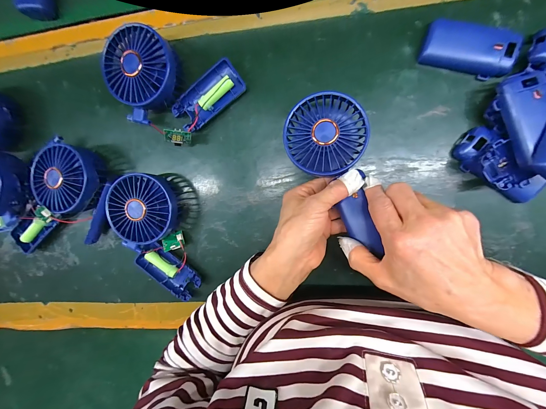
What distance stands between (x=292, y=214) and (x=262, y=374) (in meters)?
0.133

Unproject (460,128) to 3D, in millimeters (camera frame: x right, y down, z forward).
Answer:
(213, -87, 263)

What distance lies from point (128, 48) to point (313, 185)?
25.9 centimetres

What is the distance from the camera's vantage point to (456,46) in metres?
0.242

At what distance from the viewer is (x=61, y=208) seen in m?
0.300

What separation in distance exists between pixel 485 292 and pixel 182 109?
0.350m

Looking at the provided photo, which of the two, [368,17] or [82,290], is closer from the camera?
[368,17]

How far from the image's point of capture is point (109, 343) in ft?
4.323

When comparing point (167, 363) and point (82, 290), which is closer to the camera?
point (167, 363)

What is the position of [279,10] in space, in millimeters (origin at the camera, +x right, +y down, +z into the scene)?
(7, -229, 273)

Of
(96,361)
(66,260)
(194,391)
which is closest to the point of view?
(194,391)

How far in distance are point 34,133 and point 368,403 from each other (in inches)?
20.46

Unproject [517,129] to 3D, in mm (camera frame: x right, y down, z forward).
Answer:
(239, -74, 226)

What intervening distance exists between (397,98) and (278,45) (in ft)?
0.512

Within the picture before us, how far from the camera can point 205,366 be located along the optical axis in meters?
0.245

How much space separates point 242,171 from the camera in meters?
0.301

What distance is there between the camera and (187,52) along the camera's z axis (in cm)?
29.6

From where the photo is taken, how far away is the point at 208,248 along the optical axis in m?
0.317

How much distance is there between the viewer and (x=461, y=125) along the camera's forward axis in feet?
0.863

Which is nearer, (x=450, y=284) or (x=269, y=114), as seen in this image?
(x=450, y=284)

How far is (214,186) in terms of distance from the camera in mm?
307

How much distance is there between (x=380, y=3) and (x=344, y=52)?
0.058 metres

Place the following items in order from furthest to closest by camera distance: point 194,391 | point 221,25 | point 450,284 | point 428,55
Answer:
point 221,25 > point 428,55 > point 194,391 > point 450,284
